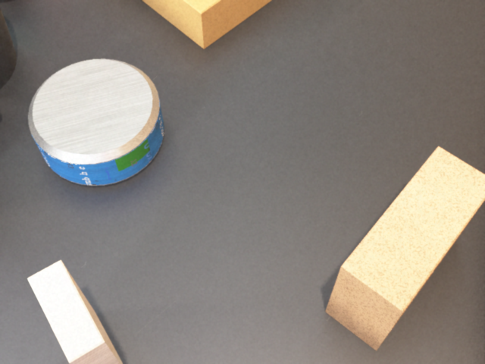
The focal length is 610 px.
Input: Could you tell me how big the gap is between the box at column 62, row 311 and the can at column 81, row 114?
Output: 8.4 cm
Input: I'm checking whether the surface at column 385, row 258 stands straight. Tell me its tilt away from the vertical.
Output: 90°
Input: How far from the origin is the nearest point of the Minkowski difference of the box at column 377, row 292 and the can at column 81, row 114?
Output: 15.0 cm
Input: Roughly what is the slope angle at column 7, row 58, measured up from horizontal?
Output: 85°
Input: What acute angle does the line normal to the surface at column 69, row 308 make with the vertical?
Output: 0°
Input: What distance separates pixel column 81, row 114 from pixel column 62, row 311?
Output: 15.2 cm
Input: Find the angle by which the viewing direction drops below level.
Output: 60°
